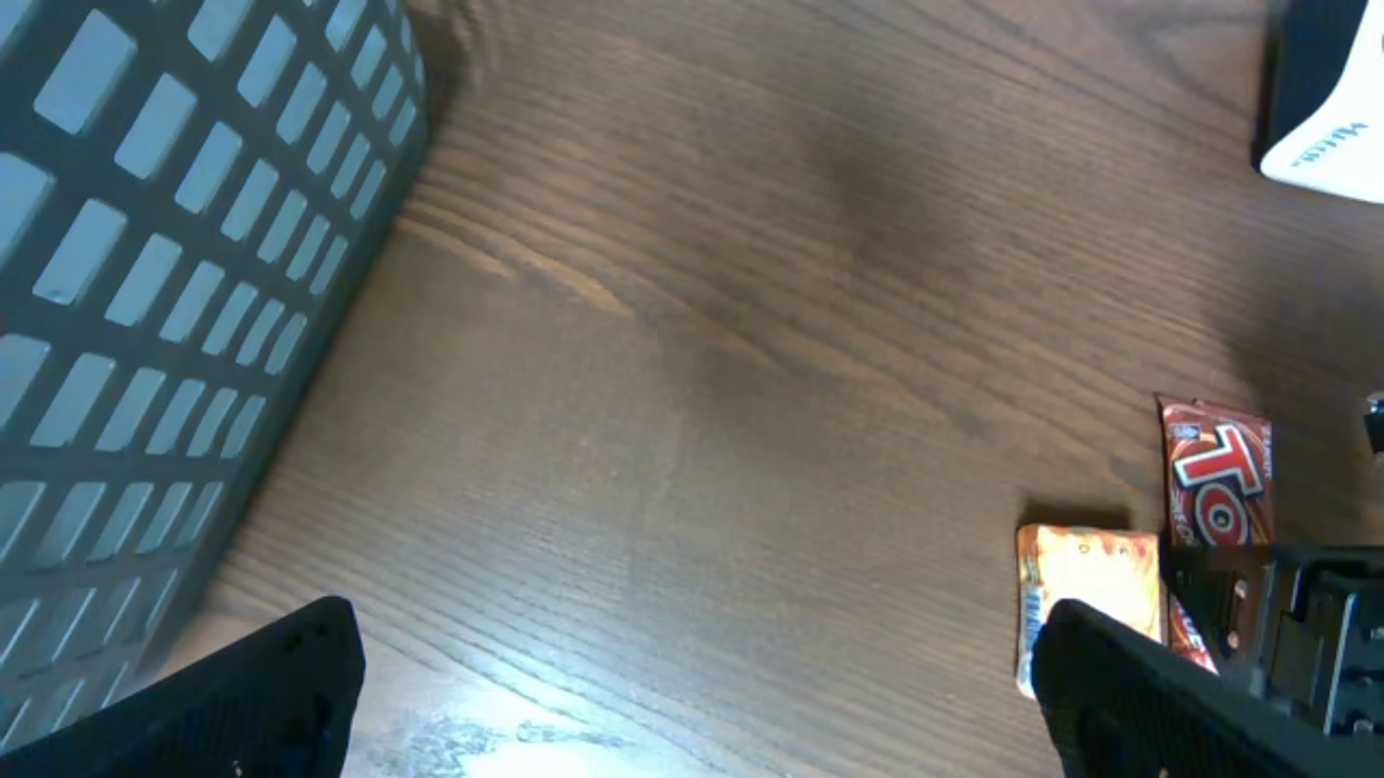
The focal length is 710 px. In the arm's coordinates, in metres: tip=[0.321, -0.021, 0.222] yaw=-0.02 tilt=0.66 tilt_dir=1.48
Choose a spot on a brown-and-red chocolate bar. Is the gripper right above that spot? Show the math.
Brown-and-red chocolate bar: at (1218, 439)
Spot straight below the gripper: (663, 564)
Offset right in the picture ≈ 0.269 m
Offset up in the picture ≈ 0.061 m
Picture right, in the arm's axes = (cos(yaw), sin(yaw)) = (cos(-0.02), sin(-0.02)) = (1.000, -0.020)
Picture up, in the arm's axes = (-sin(yaw), cos(yaw)) = (0.020, 1.000)
Move = offset right × picture right + offset up × picture up = 0.269 × (1.000, -0.020) + 0.061 × (0.020, 1.000) = (0.270, 0.056) m
New position = tip + move = (0.321, -0.021) + (0.270, 0.056) = (0.591, 0.035) m
Length of the move = √(0.270² + 0.056²) = 0.276 m
Lined up (within 0.02 m)? 0.276 ≥ 0.02, so no
